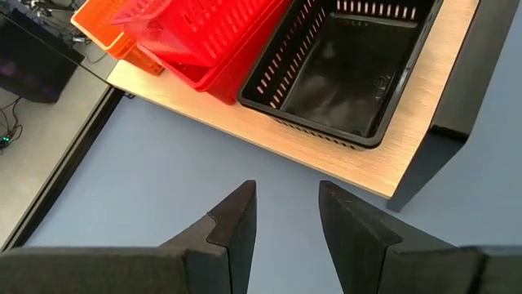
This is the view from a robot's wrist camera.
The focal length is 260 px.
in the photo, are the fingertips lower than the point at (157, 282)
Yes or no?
No.
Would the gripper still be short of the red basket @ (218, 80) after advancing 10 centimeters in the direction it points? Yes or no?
Yes.
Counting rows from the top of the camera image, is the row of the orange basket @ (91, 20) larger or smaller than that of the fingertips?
Smaller.
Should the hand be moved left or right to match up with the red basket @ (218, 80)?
Left.
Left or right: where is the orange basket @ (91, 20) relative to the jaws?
Left.
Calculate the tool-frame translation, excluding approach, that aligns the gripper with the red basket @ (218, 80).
Left 50 millimeters; up 33 millimeters.
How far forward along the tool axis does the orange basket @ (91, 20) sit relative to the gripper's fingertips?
260 millimeters.
